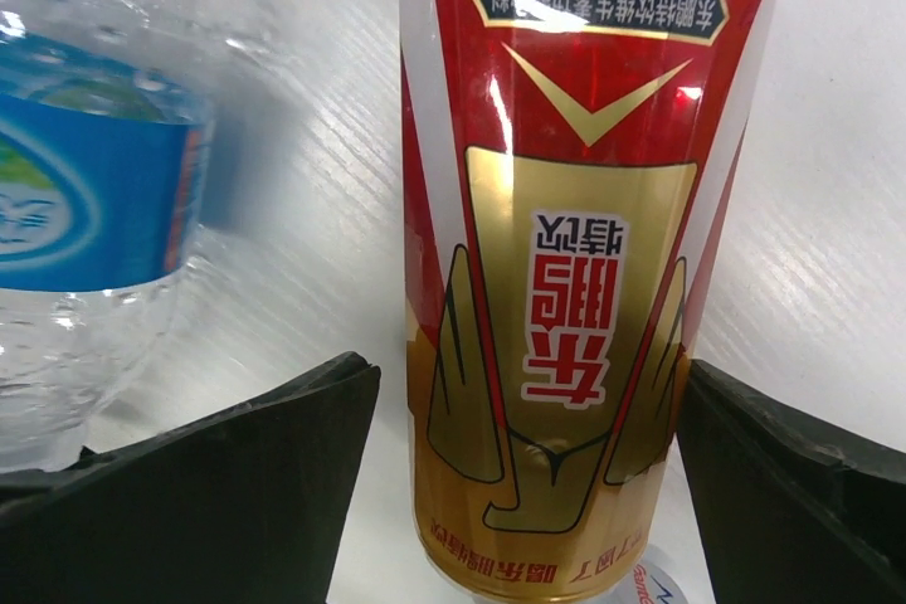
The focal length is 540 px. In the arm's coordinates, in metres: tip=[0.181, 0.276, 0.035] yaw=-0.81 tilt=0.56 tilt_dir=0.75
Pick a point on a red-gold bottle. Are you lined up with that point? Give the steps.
Red-gold bottle: pixel (579, 97)
Spot straight below the gripper: (520, 366)
Offset right in the picture ≈ 0.009 m
Offset up in the picture ≈ 0.067 m
Picture right, in the arm's axes = (cos(yaw), sin(yaw)) = (cos(-0.81), sin(-0.81)) = (0.689, -0.724)
Picture up, in the arm's axes = (-sin(yaw), cos(yaw)) = (0.724, 0.689)
Move = offset right * picture right + offset up * picture up = 0.009 * (0.689, -0.724) + 0.067 * (0.724, 0.689) = (0.055, 0.040) m
Goal = tip + move = (0.181, 0.276) + (0.055, 0.040) = (0.236, 0.316) m
Distance to move = sqrt(0.055^2 + 0.040^2) = 0.068 m
Lined up (within 0.02 m)? 0.068 >= 0.02, so no
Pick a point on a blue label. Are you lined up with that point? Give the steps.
Blue label: pixel (105, 128)
Spot straight below the gripper: (520, 366)
Offset right in the picture ≈ -0.086 m
Offset up in the picture ≈ 0.062 m
Picture right, in the arm's axes = (cos(yaw), sin(yaw)) = (cos(-0.81), sin(-0.81)) = (0.689, -0.724)
Picture up, in the arm's axes = (-sin(yaw), cos(yaw)) = (0.724, 0.689)
Move = offset right * picture right + offset up * picture up = -0.086 * (0.689, -0.724) + 0.062 * (0.724, 0.689) = (-0.014, 0.105) m
Goal = tip + move = (0.181, 0.276) + (-0.014, 0.105) = (0.167, 0.381) m
Distance to move = sqrt((-0.014)^2 + 0.105^2) = 0.106 m
Lined up (within 0.02 m)? 0.106 >= 0.02, so no
